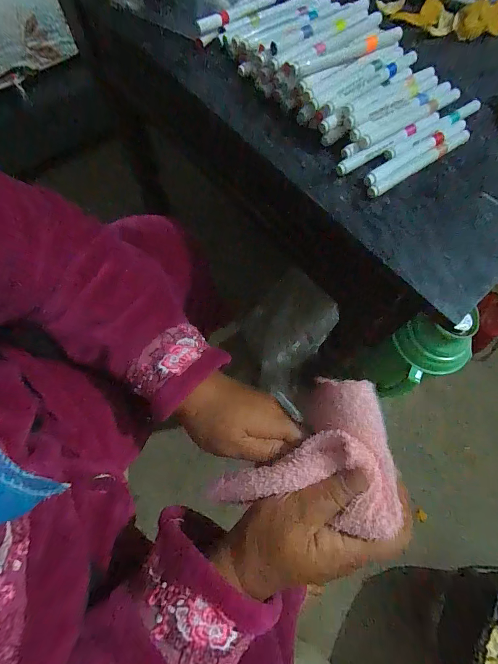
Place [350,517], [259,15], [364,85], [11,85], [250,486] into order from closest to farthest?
[350,517]
[250,486]
[364,85]
[259,15]
[11,85]

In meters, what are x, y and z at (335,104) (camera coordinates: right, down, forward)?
(0.082, -0.212, 0.283)

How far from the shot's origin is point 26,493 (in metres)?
0.135

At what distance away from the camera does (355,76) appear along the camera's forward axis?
0.292 metres

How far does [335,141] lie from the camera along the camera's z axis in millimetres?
292

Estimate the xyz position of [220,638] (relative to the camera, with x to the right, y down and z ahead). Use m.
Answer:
(-0.017, 0.200, 0.218)

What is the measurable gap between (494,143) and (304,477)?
1.266 feet

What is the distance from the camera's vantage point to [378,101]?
29.1 cm

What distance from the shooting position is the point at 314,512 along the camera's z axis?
8.56 inches

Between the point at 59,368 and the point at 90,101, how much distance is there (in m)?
0.858

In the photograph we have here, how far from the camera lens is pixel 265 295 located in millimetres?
655

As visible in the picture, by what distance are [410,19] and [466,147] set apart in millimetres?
237

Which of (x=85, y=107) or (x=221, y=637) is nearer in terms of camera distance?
(x=221, y=637)

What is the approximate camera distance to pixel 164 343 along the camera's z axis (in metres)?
0.287

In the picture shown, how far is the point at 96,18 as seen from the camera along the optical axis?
1.568 feet

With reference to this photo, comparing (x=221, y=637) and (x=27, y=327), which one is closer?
(x=221, y=637)

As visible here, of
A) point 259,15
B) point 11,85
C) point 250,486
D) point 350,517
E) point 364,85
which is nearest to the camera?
point 350,517

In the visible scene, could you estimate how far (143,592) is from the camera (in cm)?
24.6

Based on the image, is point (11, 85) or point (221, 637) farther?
point (11, 85)

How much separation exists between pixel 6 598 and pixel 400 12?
2.164 feet

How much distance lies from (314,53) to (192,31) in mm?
162

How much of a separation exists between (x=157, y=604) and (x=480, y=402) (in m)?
0.882

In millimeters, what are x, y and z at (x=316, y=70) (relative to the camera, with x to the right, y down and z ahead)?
(65, -246, 286)
